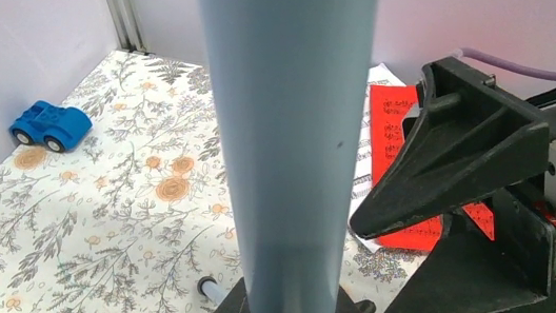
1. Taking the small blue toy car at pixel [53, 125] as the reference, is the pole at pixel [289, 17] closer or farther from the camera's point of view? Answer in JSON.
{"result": "closer"}
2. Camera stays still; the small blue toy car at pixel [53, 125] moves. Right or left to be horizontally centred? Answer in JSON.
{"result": "right"}
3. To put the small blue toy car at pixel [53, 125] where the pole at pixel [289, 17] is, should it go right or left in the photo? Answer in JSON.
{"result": "right"}
